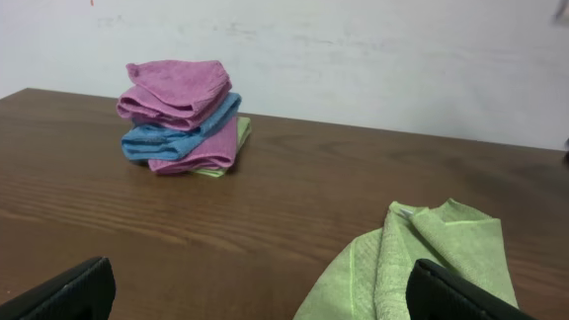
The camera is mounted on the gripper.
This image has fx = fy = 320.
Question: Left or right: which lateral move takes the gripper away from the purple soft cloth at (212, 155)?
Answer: right

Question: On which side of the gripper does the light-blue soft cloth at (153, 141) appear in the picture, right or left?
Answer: left

